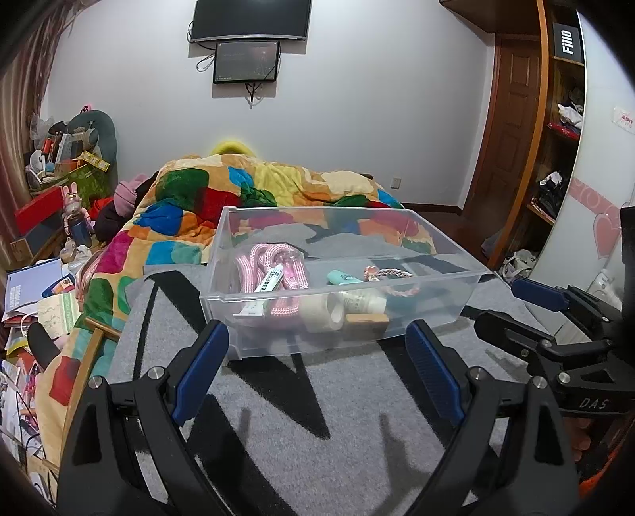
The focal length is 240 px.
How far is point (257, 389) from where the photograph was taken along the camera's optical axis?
0.164 m

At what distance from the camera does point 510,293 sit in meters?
0.285

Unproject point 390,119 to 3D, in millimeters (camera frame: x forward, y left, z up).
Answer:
(1593, -559, 1054)

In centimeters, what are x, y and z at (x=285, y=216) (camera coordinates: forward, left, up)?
(28.8, 3.9, 4.9)

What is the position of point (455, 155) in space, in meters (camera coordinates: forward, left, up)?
(1.906, -1.303, 0.962)

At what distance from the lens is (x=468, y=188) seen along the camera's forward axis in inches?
81.89

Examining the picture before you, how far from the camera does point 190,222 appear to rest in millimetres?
573

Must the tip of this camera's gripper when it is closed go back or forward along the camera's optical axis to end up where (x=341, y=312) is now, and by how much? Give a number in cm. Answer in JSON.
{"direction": "forward", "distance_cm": 4.7}

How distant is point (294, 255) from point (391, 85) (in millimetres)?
1797

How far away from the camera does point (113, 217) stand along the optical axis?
67.1cm

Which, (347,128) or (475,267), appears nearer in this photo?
(475,267)

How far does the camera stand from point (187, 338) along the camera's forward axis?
0.192 metres

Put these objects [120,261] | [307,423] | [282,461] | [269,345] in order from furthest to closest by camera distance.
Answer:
[120,261] > [269,345] > [307,423] > [282,461]

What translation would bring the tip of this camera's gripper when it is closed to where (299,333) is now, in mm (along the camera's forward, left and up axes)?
(50, 14, -23)

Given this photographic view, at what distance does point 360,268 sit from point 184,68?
5.463ft

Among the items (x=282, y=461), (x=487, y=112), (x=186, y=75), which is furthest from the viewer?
(x=487, y=112)

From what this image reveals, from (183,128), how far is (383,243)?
1.581 metres

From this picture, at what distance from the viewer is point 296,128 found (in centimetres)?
149.8

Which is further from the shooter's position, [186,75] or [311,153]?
[311,153]

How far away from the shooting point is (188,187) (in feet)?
1.915

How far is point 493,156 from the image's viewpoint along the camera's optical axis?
165.4 cm

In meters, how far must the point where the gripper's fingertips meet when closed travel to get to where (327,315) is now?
0.046

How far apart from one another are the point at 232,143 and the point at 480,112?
2254mm

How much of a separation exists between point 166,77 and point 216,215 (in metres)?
1.301

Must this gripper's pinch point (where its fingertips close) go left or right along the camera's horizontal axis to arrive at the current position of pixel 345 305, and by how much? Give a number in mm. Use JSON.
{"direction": "right", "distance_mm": 21}

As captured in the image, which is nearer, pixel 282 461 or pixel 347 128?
pixel 282 461

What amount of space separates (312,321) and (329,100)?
1.678 meters
